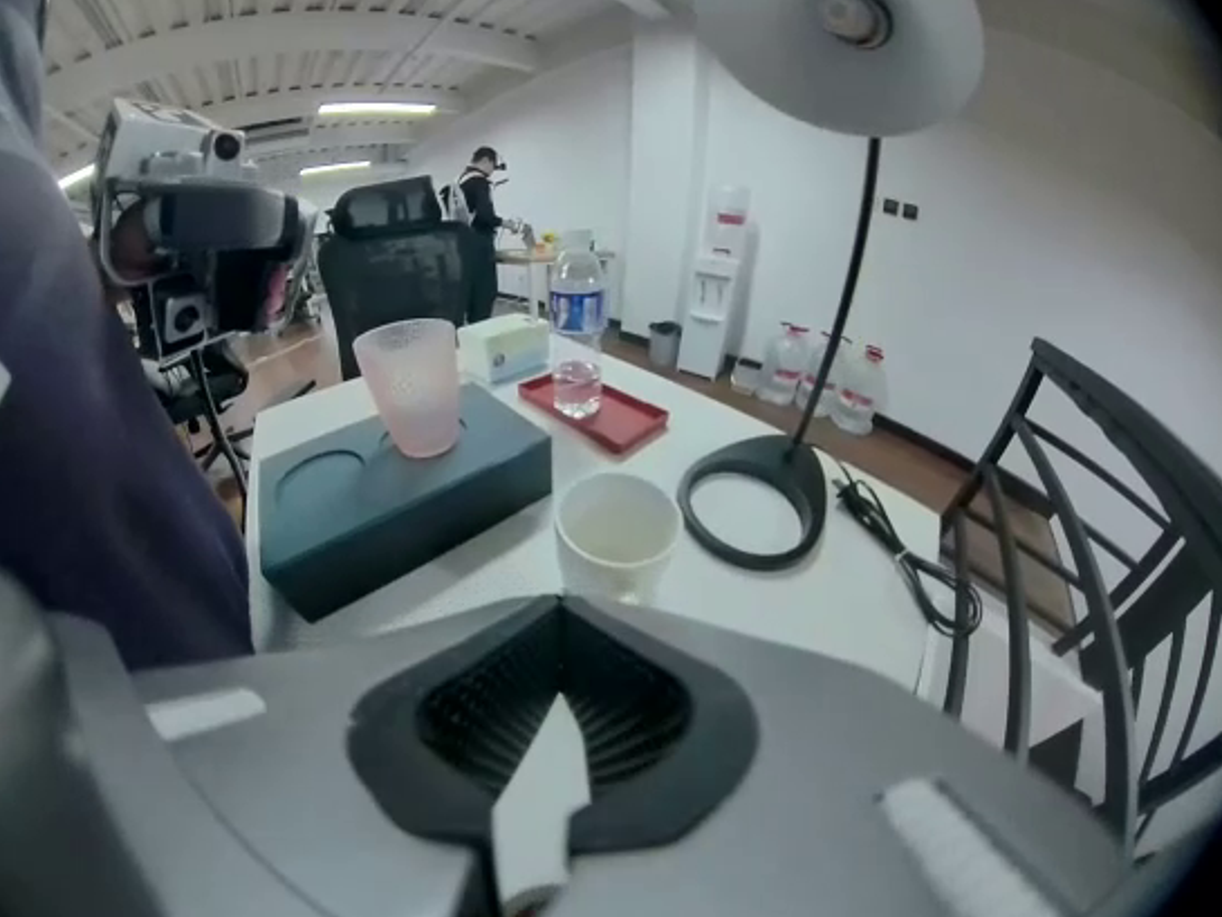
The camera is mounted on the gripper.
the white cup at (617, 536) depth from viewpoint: 25 cm
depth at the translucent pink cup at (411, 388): 24 cm
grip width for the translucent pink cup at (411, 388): 7 cm
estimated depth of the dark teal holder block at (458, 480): 25 cm
